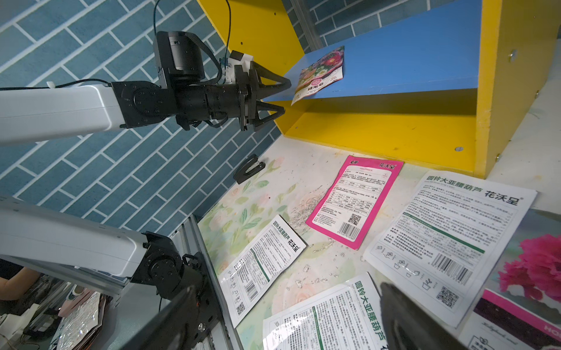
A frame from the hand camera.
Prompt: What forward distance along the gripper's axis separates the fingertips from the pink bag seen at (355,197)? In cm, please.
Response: 24.7 centimeters

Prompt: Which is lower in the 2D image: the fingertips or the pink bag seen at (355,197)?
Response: The fingertips

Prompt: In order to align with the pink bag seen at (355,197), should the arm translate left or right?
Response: Right

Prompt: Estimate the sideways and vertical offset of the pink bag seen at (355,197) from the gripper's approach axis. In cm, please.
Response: Right 12.9 centimeters, down 9.6 centimeters

